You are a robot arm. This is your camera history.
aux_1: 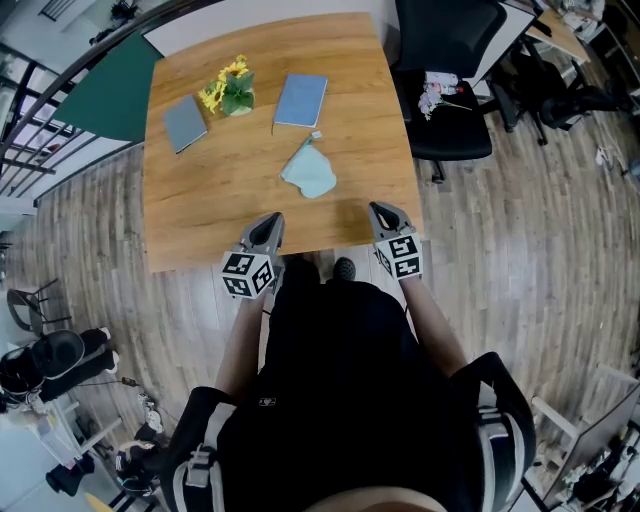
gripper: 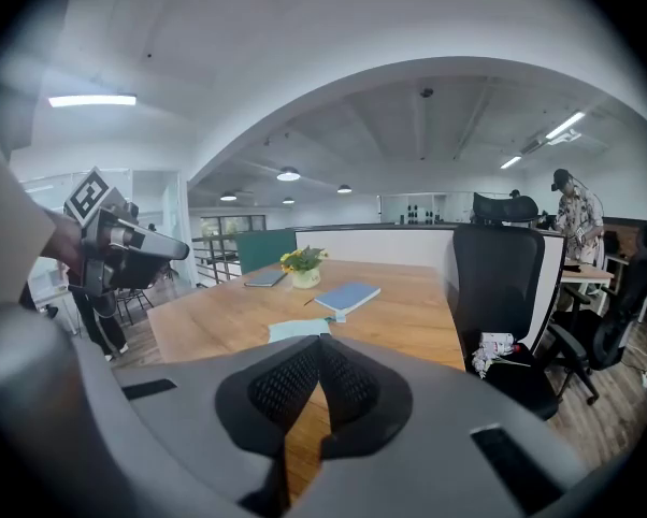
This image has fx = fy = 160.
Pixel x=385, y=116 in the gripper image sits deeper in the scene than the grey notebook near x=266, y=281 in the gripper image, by 1.98 m.
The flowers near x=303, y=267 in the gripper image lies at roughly 0.65 m from the camera.
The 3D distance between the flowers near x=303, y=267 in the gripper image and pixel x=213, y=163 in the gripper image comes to 2.72 m.
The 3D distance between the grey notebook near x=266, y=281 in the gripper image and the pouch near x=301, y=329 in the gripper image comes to 0.48 m.
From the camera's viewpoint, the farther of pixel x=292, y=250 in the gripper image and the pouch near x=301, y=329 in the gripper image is pixel x=292, y=250 in the gripper image.
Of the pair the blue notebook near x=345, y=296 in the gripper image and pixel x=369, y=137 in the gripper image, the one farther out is pixel x=369, y=137 in the gripper image.
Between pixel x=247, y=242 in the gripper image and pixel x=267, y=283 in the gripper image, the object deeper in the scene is pixel x=247, y=242 in the gripper image.
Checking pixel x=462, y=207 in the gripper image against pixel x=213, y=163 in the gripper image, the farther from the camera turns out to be pixel x=462, y=207 in the gripper image.
